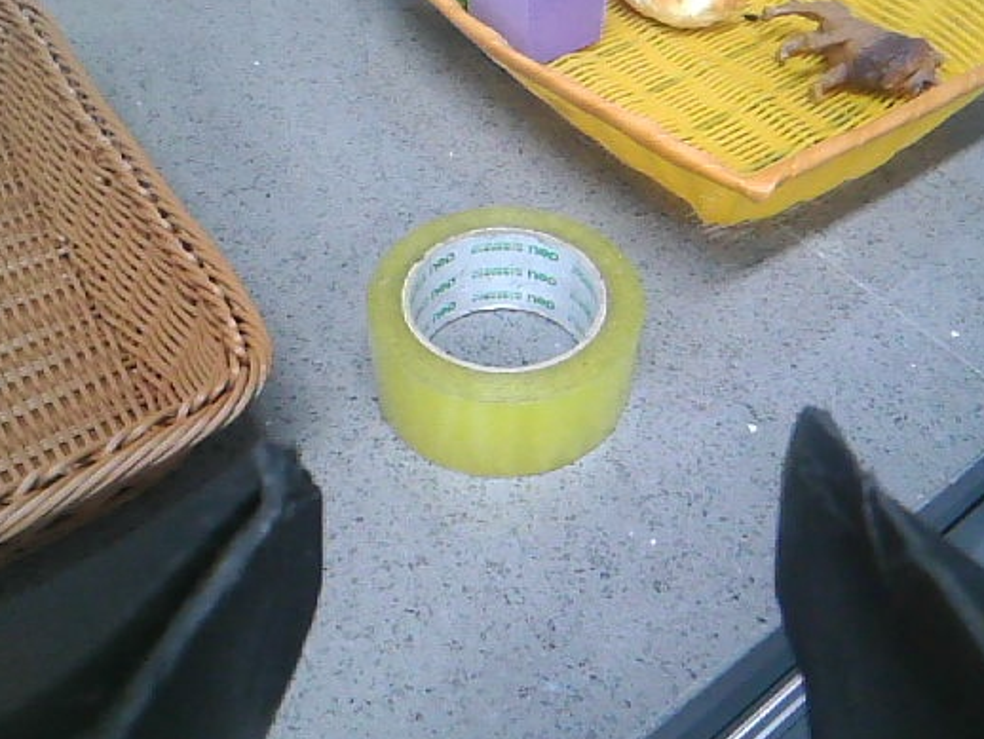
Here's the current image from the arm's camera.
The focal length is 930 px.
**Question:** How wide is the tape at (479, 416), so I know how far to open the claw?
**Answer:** 10.1 centimeters.

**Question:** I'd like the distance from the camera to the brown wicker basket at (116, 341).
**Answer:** 38.4 centimeters.

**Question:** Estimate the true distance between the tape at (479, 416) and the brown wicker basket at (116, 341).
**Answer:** 16.1 centimeters.

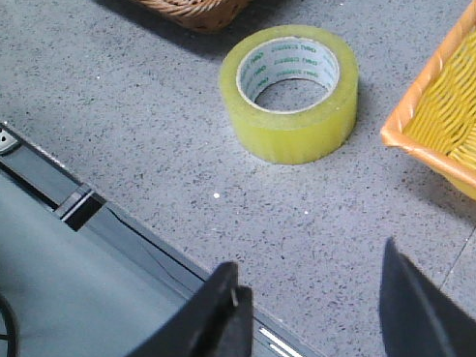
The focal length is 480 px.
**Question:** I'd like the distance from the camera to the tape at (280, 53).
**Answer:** 40.9 centimeters.

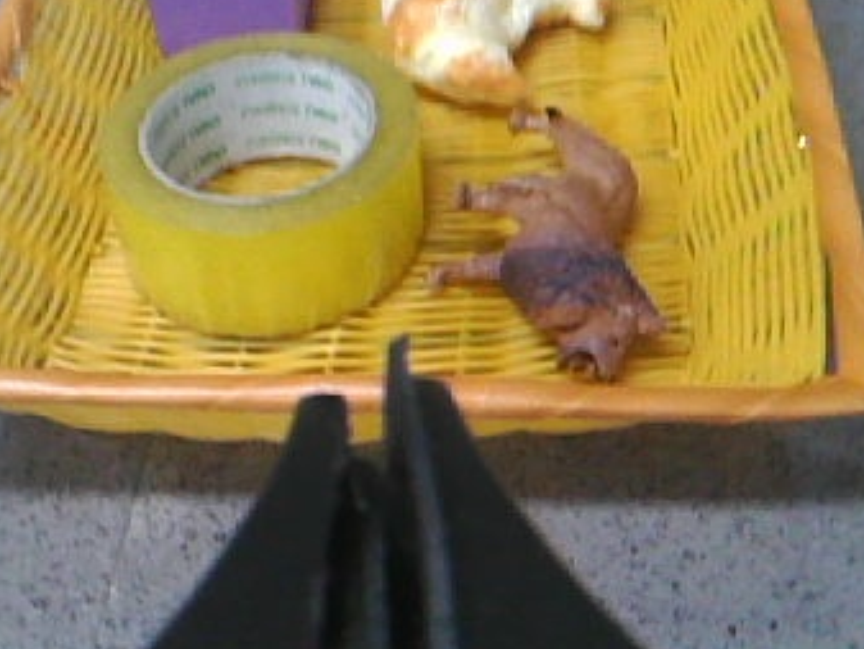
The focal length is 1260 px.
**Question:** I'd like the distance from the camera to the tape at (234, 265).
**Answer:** 39.7 centimeters.

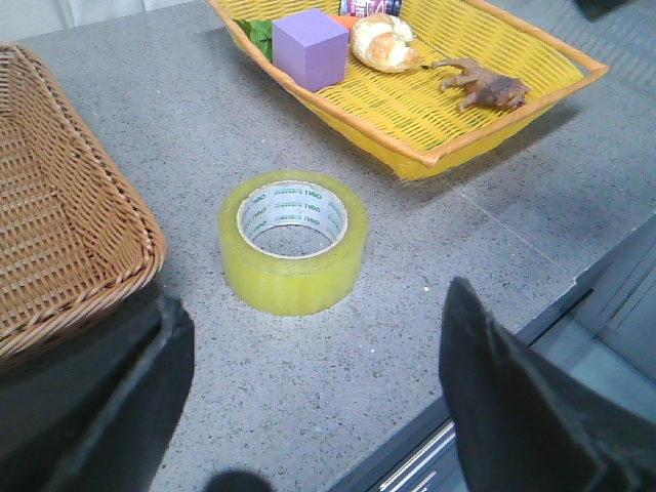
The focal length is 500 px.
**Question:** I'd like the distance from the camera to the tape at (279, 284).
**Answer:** 34.2 centimeters.

